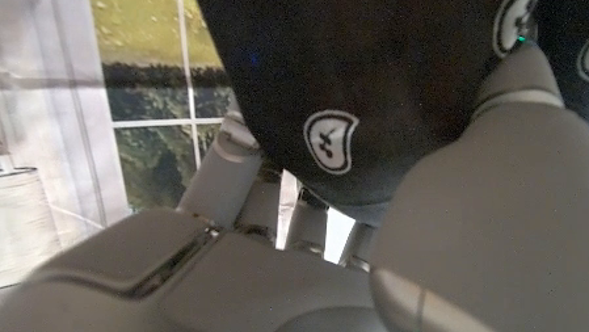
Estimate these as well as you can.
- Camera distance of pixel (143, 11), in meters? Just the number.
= 0.326
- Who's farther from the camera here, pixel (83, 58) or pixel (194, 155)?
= pixel (194, 155)
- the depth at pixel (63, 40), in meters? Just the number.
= 0.307
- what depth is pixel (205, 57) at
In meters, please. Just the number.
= 0.359
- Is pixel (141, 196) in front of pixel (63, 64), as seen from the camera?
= no
